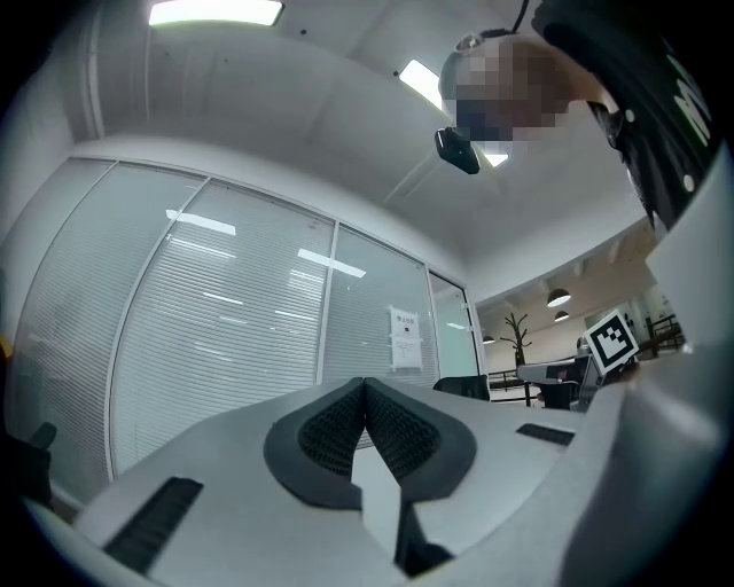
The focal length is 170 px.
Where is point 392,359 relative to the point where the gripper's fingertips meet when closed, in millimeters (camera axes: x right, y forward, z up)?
(198, 1046, -406)

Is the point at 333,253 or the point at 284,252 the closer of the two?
the point at 284,252

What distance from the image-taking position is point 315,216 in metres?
1.291

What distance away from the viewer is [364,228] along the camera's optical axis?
1.534 metres

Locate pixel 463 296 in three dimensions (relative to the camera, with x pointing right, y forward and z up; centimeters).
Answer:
(142.7, 225.2, -3.5)

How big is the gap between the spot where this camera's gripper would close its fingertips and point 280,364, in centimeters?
86.2

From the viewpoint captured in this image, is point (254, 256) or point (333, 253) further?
point (333, 253)

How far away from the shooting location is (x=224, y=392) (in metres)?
0.601

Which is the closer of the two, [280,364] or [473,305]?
[280,364]

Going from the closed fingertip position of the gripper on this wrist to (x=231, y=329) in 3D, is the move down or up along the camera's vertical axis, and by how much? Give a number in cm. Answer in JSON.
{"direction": "down", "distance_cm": 12.3}

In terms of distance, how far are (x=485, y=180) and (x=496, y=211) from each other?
1.668ft

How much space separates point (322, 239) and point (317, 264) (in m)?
0.236

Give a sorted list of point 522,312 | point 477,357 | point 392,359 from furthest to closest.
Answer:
point 522,312, point 477,357, point 392,359

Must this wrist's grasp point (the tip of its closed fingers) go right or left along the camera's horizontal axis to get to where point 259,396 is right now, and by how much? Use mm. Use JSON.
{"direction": "left", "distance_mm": 500}

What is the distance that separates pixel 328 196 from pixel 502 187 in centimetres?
258.9

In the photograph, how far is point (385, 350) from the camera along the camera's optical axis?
1.157m

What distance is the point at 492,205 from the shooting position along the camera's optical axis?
7.182 ft

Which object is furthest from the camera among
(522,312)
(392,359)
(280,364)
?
(522,312)

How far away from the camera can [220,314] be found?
2.357ft

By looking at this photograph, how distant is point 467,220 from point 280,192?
9.337ft

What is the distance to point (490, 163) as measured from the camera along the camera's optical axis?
3.803 feet

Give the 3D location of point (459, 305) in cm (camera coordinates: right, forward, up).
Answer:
(125.4, 208.7, -15.2)

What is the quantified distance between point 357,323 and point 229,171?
1.552m

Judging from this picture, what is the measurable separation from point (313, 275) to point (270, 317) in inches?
14.92

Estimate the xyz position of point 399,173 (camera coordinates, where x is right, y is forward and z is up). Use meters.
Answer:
(0.481, 1.994, 1.593)

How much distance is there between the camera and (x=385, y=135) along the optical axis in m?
1.582

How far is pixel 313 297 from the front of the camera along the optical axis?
103.4 centimetres
